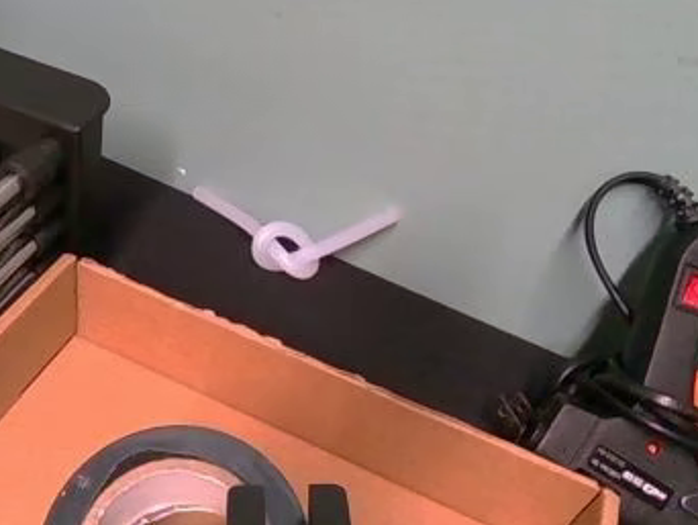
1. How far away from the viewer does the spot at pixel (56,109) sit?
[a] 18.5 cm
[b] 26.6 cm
b
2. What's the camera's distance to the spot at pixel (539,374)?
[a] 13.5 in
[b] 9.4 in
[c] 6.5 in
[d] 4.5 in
a
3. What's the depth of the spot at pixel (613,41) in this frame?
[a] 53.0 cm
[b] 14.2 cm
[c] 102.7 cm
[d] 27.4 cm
d
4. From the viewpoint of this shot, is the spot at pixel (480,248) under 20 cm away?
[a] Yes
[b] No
b
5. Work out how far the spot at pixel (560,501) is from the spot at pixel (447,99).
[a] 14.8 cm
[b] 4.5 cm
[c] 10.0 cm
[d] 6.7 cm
a
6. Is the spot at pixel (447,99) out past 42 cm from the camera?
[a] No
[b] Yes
a
